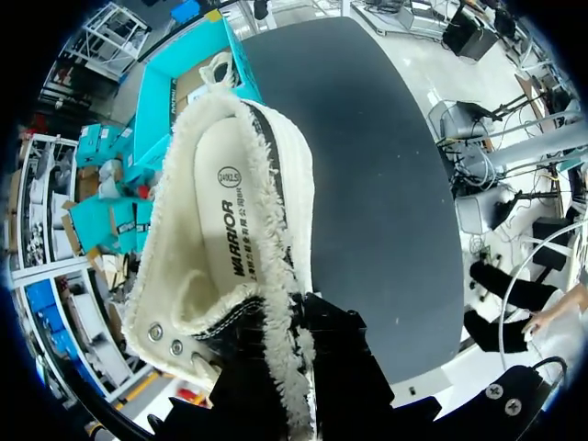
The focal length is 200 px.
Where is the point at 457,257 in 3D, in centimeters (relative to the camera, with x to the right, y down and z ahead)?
(38.7, 7.8, 35.3)

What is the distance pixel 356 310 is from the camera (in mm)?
395

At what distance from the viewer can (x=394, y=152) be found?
1.199ft

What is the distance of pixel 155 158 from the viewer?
0.310 m

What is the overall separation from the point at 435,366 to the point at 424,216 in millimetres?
480

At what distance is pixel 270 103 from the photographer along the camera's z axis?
39.7cm

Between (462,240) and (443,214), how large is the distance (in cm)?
99.0

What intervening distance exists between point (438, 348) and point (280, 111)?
0.763 m

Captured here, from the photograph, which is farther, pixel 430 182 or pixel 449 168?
pixel 449 168

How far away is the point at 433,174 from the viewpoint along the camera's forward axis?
13.92 inches

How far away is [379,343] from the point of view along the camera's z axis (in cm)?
39.1

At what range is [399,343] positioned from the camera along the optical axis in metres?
0.384

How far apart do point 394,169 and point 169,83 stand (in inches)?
28.54

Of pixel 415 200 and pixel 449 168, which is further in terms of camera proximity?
pixel 449 168

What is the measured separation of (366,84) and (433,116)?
0.854 metres

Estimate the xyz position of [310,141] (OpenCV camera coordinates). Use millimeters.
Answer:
(25, -179, 390)

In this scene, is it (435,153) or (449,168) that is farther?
(449,168)

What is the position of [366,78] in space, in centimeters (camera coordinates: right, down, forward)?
(16.6, -36.6, 36.1)

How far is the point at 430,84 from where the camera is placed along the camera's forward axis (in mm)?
942

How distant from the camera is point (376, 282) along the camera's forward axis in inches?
15.23

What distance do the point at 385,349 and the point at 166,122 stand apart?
0.848 m
